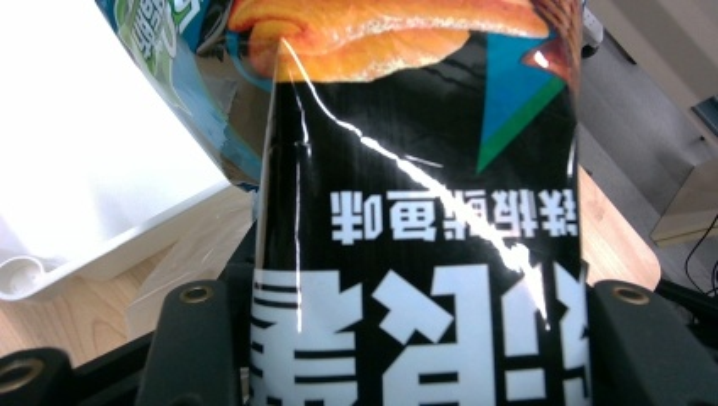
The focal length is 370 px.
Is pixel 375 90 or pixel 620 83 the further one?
pixel 620 83

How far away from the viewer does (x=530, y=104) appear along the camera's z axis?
0.203ft

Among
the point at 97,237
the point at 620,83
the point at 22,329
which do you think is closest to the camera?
the point at 22,329

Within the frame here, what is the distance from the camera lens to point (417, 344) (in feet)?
0.194

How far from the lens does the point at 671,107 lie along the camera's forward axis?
1.737m

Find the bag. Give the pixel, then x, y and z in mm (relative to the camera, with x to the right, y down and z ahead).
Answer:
(414, 203), at (9, 0, 60)

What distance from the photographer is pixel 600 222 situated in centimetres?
40.8

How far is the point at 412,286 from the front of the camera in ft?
0.195

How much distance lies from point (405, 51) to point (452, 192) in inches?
0.97

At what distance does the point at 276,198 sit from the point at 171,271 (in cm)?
21.2

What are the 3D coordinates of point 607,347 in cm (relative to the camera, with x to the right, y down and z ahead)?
(4.3, 2.5, 6.3)

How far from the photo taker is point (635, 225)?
4.428 feet

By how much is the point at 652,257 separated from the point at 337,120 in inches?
19.51

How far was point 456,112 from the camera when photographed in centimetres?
6.2

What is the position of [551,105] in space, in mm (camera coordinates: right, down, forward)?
(33, -16, 62)

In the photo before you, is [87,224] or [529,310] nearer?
[529,310]

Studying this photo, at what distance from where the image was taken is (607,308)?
68 mm

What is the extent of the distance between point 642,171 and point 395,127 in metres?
1.833
